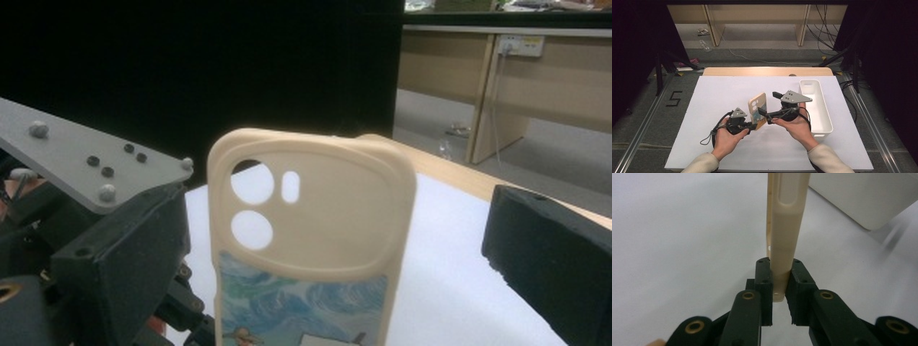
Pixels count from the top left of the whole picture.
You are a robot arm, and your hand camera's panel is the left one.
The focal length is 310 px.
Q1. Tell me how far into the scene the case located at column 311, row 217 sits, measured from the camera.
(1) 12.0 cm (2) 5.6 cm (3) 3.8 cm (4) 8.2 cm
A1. 1

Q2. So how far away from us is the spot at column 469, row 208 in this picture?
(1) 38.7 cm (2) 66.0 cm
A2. 1

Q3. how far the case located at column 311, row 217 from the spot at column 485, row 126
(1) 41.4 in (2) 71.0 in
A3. 2

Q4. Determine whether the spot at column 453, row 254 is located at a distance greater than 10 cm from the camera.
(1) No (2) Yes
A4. 2

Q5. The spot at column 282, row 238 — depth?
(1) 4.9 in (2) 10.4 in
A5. 1

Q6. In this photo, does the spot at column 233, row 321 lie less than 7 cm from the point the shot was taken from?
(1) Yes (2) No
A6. 2

